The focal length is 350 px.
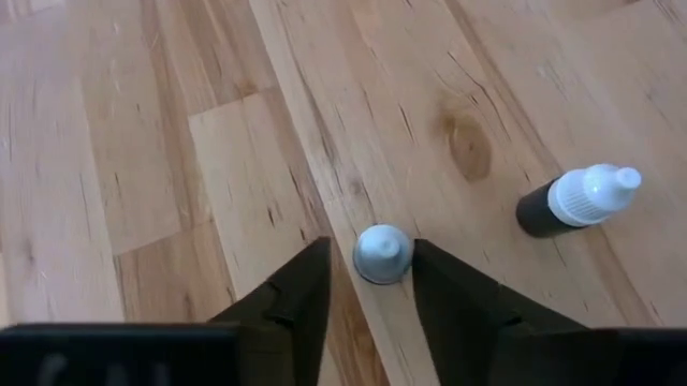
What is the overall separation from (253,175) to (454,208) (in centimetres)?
8.4

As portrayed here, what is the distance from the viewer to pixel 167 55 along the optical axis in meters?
0.165

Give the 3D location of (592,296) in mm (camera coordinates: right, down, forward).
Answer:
(92, 38, 128)

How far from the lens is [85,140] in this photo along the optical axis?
0.507 ft

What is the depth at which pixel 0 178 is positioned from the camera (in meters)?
0.151

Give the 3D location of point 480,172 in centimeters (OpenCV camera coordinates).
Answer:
(5.5, -1.0, 14.3)

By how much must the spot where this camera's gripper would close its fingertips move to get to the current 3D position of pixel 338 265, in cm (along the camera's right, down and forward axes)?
(-1.3, 0.8, 2.6)

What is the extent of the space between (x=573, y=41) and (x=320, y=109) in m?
0.120

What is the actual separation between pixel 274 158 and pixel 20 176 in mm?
113

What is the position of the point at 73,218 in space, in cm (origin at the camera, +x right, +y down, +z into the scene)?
(-11.5, 1.0, 14.5)

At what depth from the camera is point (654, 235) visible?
0.133m

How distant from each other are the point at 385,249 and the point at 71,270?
0.131 meters

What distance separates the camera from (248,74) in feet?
0.525

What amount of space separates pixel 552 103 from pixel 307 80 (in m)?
0.108

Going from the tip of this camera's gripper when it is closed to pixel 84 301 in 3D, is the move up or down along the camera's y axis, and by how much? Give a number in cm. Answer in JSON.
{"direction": "down", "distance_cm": 2.3}

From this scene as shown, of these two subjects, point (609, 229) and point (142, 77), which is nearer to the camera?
point (609, 229)

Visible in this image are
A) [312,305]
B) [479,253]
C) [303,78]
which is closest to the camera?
[312,305]

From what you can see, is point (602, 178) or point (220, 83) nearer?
point (602, 178)

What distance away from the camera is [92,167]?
5.94 inches

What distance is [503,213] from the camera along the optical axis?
138 mm

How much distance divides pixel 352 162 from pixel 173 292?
0.290 ft

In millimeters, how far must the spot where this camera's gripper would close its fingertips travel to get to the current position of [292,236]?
44

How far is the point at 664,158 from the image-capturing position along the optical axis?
14.1cm

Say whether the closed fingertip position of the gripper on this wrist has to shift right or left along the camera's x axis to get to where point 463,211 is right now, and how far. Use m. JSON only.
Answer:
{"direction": "right", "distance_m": 0.037}

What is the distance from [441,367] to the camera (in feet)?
0.261

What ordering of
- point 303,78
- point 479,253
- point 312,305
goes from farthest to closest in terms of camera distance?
point 303,78 → point 479,253 → point 312,305
